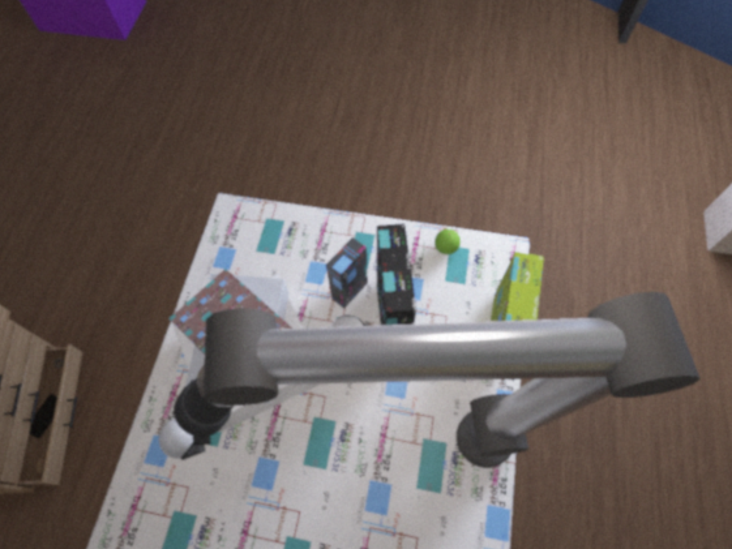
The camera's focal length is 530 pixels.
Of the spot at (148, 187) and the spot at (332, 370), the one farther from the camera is the spot at (148, 187).
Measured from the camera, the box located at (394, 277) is 1.0m away.
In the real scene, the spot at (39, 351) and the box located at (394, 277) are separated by 1.6m, point to point.
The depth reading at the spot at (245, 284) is 1.1m.
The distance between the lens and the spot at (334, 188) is 2.4m.
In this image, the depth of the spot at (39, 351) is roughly 1.9m.
